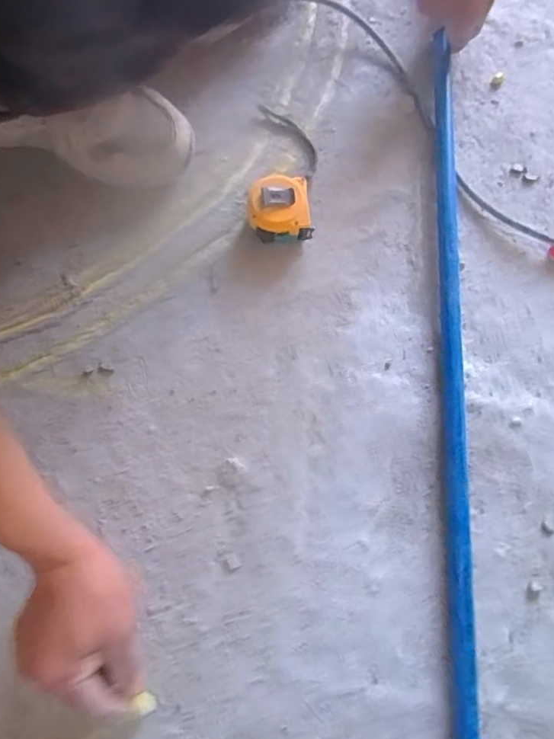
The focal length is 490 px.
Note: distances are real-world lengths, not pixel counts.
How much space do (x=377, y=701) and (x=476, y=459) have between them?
0.231 meters

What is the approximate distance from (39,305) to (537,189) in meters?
0.576

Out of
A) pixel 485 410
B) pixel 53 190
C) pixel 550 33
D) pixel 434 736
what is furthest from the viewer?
pixel 550 33

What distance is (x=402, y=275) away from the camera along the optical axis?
0.544m

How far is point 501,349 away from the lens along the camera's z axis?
526 millimetres

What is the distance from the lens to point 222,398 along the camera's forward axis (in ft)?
1.573

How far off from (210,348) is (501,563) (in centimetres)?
33.7

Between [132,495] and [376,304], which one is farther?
[376,304]

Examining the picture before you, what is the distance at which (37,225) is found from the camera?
54.9 cm

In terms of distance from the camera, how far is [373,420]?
485 mm

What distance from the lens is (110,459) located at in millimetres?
461

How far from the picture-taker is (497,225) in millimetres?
565

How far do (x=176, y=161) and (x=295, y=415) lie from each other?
0.977ft

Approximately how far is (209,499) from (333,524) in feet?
0.382

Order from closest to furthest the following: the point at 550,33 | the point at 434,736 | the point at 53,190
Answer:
the point at 434,736 < the point at 53,190 < the point at 550,33

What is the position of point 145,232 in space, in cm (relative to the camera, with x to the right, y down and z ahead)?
(-14.5, -15.0, 52.5)

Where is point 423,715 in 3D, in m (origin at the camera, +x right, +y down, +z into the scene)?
(0.120, 0.287, 0.415)

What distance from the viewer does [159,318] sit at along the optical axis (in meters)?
0.501

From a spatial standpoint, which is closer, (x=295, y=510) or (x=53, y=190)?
(x=295, y=510)

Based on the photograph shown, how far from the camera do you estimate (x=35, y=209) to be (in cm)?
56.0

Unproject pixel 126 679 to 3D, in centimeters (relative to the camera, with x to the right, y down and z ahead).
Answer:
(-11.7, 23.7, 36.7)

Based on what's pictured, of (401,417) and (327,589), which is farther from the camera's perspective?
(401,417)

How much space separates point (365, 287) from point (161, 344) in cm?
22.4
